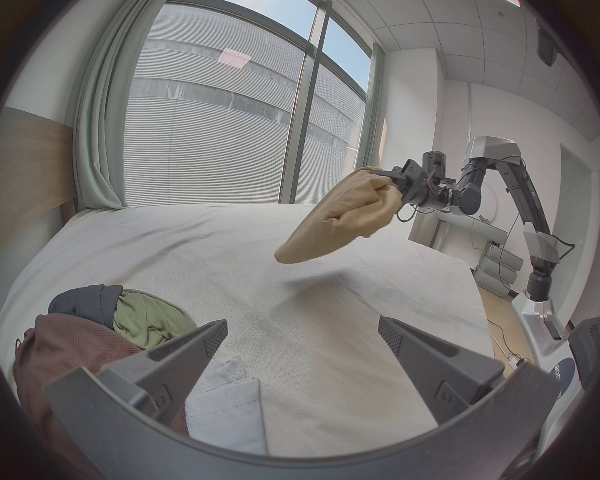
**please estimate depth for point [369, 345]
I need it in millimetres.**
Roughly 235 mm.

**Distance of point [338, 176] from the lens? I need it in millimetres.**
Roughly 1852 mm.

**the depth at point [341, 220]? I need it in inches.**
Roughly 7.7 in.

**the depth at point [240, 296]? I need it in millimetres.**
Roughly 292 mm.

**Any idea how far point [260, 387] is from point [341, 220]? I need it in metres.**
Roughly 0.232 m.

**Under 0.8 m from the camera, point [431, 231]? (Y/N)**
N.

